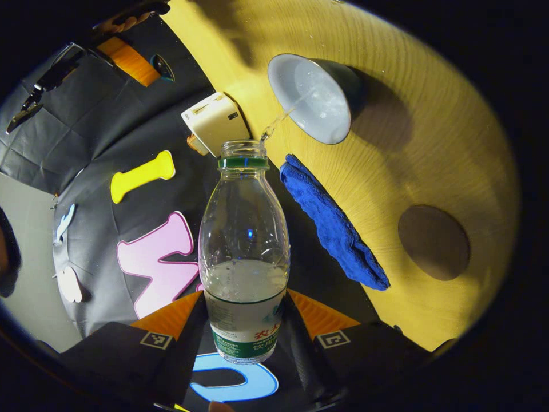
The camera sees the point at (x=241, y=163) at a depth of 3.8 inches.
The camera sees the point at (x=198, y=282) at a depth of 15.4 inches.
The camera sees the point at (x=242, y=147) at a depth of 3.9 inches.
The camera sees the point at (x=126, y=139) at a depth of 23.8 inches.
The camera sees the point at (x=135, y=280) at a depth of 15.1 inches.
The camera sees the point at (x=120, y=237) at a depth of 17.5 inches.
